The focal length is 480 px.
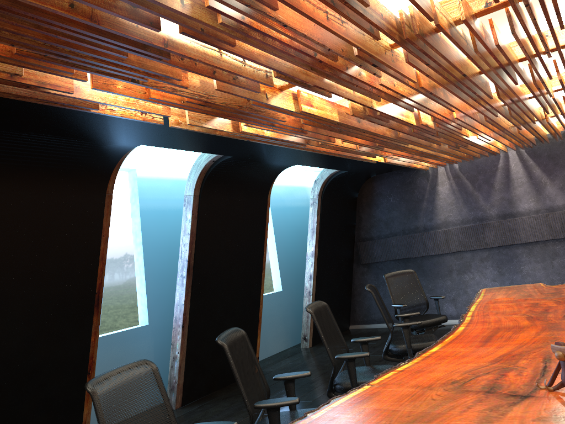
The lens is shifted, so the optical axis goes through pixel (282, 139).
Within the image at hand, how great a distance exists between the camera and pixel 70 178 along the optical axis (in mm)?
4934

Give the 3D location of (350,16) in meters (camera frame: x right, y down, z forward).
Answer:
(0.38, -0.68, 2.71)

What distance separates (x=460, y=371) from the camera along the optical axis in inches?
121

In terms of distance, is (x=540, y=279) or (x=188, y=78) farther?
(x=540, y=279)

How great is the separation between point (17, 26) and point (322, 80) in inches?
85.8

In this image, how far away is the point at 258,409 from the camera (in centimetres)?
334

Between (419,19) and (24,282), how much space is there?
423 centimetres

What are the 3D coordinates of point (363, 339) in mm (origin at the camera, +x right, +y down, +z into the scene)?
(783, 1928, 4658)

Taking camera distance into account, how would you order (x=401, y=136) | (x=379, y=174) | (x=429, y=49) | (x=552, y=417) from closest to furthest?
(x=552, y=417), (x=429, y=49), (x=401, y=136), (x=379, y=174)

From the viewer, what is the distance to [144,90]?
346cm

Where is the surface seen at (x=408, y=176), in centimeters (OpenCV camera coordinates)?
(257, 76, 992)

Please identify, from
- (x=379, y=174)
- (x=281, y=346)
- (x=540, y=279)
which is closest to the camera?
(x=540, y=279)

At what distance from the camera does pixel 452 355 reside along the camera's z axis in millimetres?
3526

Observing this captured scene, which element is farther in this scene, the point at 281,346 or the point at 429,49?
the point at 281,346

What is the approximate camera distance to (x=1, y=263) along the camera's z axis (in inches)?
174

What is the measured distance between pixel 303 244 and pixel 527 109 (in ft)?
19.9

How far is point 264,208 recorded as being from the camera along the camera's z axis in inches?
304

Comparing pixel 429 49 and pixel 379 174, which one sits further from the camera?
pixel 379 174

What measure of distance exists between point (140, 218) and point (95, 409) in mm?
4865

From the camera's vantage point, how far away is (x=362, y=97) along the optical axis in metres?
4.41

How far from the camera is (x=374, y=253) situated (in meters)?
10.1

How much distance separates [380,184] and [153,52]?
814 centimetres

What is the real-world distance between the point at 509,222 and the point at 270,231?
448 cm
